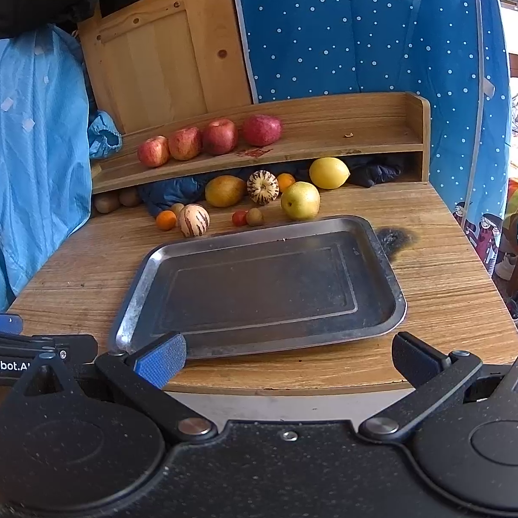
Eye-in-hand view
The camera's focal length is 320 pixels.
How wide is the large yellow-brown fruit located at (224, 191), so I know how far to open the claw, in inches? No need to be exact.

about 3 inches

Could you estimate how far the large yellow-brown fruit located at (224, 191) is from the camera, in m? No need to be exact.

about 0.49 metres

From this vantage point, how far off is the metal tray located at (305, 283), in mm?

about 346 millimetres

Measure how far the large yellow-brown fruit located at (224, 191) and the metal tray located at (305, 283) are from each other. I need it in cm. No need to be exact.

about 23 centimetres

